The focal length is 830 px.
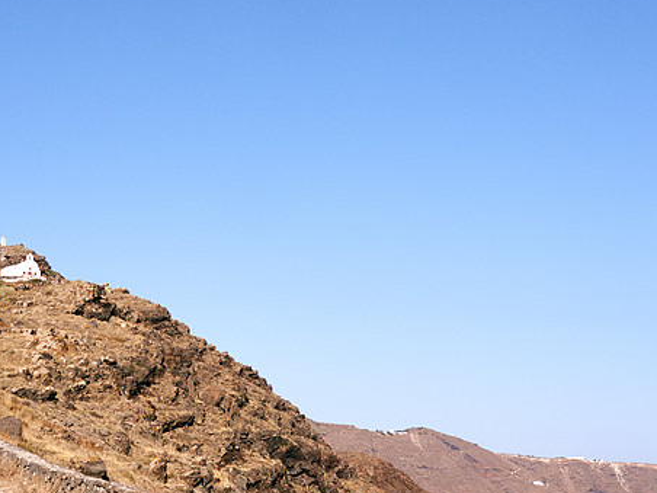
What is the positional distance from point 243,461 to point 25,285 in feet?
79.9

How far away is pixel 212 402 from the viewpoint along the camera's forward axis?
2900 centimetres

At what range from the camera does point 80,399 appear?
84.5 feet

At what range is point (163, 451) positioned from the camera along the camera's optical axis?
22465 millimetres

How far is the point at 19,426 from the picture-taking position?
806 inches

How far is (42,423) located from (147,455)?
3281 mm

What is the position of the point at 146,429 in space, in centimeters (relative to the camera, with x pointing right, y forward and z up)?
(-546, 2434, -552)

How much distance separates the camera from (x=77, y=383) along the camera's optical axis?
86.5 ft

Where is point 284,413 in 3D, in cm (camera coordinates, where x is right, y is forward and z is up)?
(-175, 3208, -661)

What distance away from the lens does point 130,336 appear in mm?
30941

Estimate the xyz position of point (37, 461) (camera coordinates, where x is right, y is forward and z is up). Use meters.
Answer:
(-5.73, 15.91, -4.25)

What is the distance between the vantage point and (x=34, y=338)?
29701 mm

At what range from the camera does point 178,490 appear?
17940 millimetres

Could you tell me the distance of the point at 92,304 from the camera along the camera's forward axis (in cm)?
3385
